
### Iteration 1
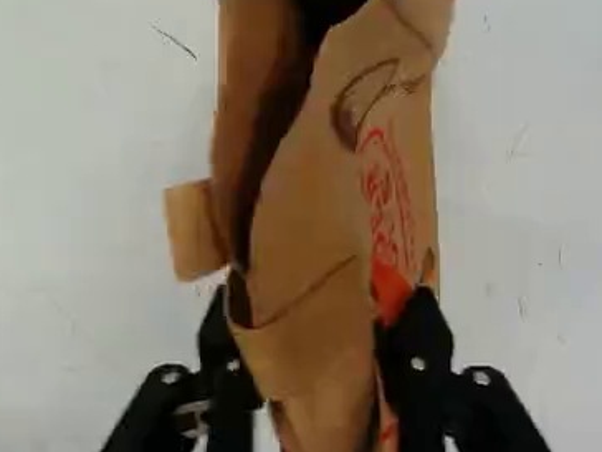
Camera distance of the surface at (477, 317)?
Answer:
44 cm
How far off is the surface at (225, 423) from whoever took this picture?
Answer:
11 cm

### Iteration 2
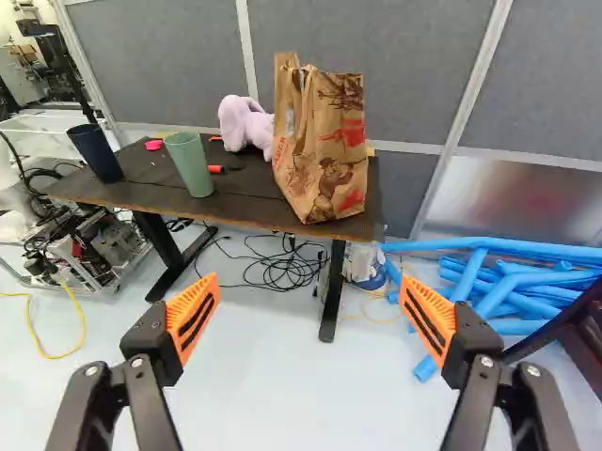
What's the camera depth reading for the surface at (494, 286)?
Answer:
99 cm
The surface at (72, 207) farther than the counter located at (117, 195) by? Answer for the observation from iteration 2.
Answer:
29 cm
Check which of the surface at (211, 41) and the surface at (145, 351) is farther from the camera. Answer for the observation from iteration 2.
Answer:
The surface at (211, 41)
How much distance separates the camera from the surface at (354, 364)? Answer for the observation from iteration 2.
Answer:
91 cm
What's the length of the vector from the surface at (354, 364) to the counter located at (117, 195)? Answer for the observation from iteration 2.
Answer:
103 cm
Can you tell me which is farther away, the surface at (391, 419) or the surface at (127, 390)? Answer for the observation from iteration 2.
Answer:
The surface at (391, 419)
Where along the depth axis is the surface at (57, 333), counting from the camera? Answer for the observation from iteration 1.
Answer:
44 cm
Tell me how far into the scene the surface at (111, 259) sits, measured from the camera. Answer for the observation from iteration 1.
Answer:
42 cm
